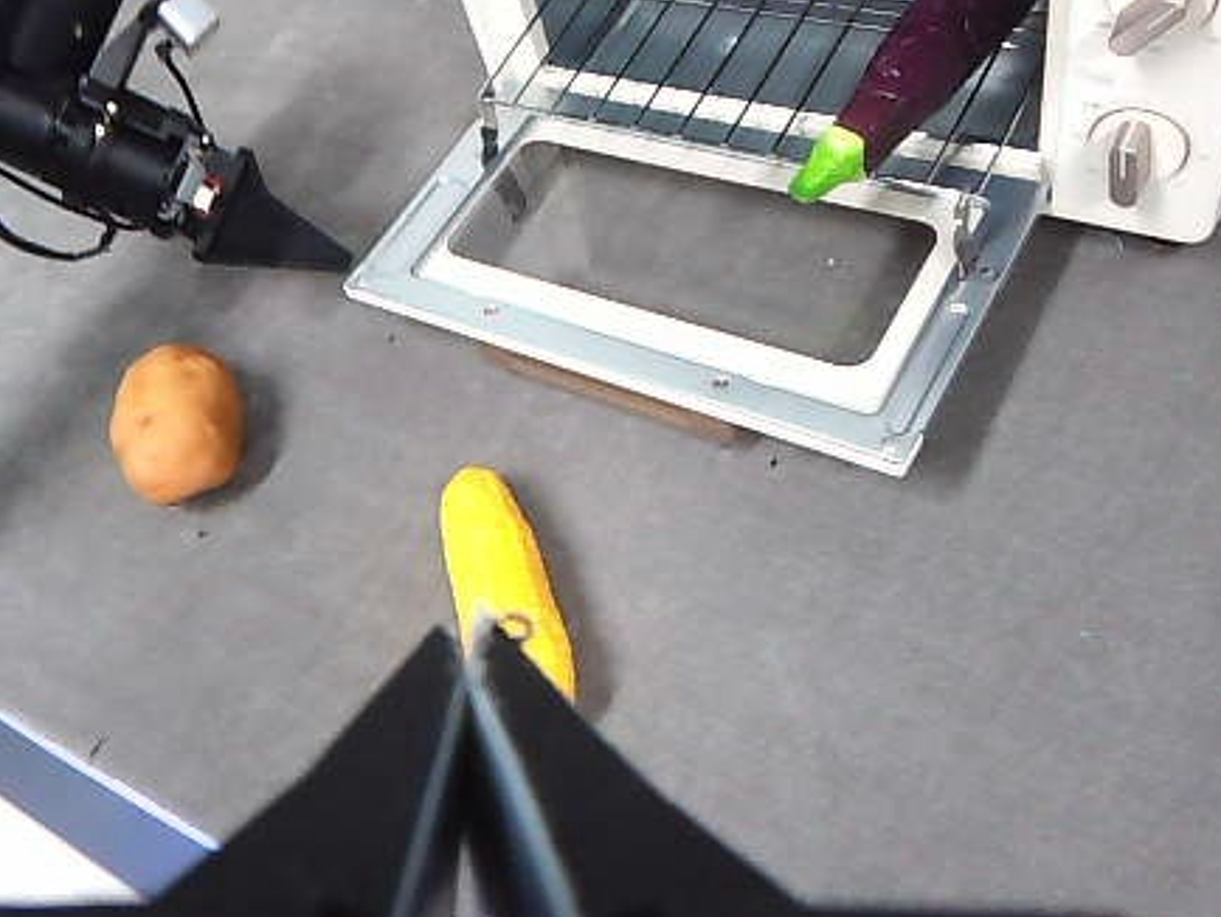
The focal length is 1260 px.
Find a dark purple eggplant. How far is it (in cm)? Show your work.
Location: (941, 32)
Opposite edges: (889, 35), (962, 83)
Apparent span = √((962 - 889)² + (83 - 35)²) = 87 px
True span ≈ 3.6 cm
Distance = focal length · true span / apparent span = 1260 · 3.6 / 87 = 52.1 cm
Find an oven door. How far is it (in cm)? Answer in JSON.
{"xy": [693, 274], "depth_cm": 63.7}
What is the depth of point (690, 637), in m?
0.526
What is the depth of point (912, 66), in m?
0.516
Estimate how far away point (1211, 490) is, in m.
0.499
